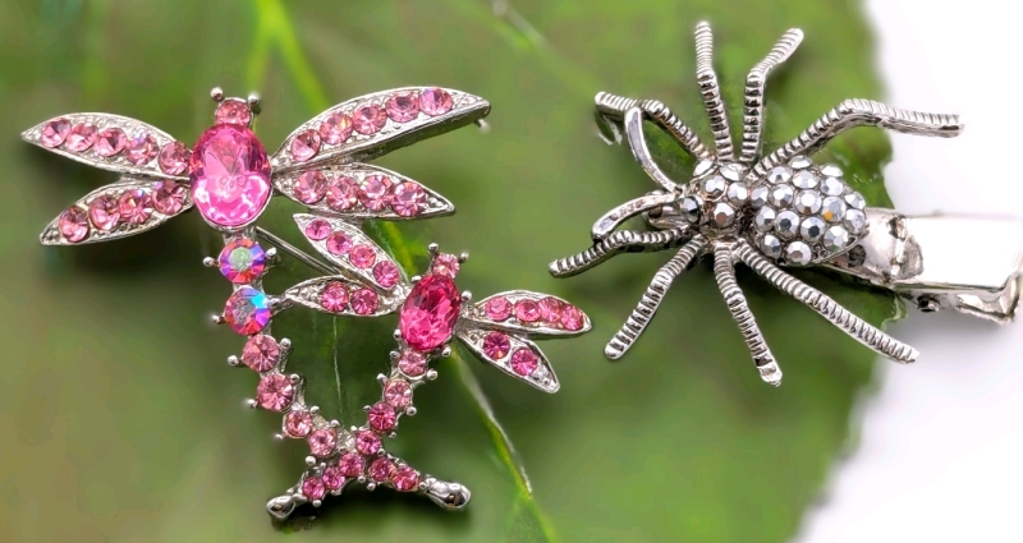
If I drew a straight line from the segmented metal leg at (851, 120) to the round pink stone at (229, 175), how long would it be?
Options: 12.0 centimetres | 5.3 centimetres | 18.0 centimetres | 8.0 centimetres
5.3 centimetres
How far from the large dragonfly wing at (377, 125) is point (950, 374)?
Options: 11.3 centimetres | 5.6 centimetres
5.6 centimetres
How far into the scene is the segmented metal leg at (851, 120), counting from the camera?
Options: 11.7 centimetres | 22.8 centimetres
11.7 centimetres
